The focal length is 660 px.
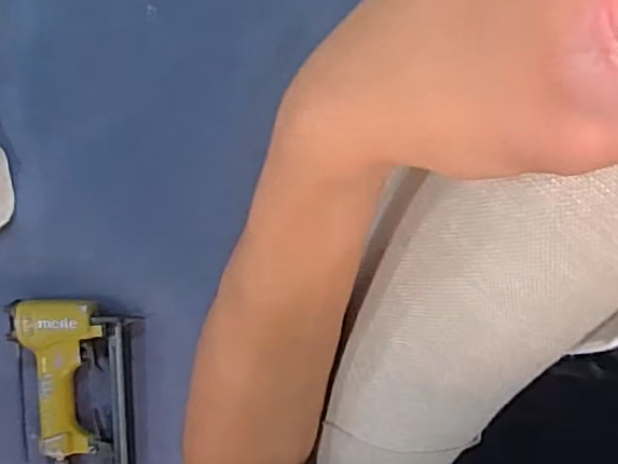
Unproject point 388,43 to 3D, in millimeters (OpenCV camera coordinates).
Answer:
(20, -48, 174)

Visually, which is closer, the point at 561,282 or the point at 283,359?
the point at 561,282

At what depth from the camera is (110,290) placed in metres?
0.712

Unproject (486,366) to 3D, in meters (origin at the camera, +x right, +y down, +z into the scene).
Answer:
(0.064, 0.048, 0.236)

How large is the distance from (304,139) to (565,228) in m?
0.079

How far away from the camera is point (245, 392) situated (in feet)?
0.935

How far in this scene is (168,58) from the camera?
0.713 metres

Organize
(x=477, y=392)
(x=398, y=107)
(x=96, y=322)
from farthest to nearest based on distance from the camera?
1. (x=96, y=322)
2. (x=477, y=392)
3. (x=398, y=107)

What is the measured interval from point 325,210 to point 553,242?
71mm

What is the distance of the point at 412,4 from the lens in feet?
0.559

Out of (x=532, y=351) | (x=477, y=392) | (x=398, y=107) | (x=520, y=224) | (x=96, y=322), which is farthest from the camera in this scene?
(x=96, y=322)

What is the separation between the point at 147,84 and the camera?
2.329ft

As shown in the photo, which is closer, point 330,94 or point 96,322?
point 330,94

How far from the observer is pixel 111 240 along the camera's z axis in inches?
28.07

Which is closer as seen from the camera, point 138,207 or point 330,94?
point 330,94

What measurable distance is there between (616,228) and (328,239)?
0.092 m

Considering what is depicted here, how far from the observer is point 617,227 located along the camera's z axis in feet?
0.613

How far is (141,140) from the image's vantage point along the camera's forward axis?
0.712 m

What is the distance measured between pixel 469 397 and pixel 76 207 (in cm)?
56.1

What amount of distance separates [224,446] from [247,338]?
0.072m

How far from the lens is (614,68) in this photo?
15.8 cm

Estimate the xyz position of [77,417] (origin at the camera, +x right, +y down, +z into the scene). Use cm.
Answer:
(-25.7, 20.6, 70.8)

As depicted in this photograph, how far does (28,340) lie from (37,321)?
2.6 cm
